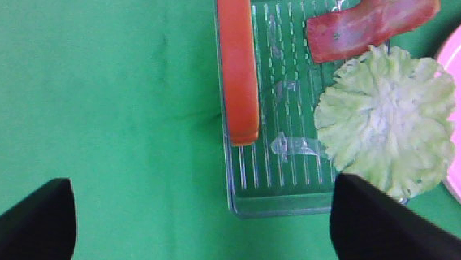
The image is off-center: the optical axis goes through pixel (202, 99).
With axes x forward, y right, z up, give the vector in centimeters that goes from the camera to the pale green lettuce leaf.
[31.1, 14.3, -1.5]
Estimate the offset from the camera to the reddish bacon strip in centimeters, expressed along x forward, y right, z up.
[32.1, 13.7, 6.8]
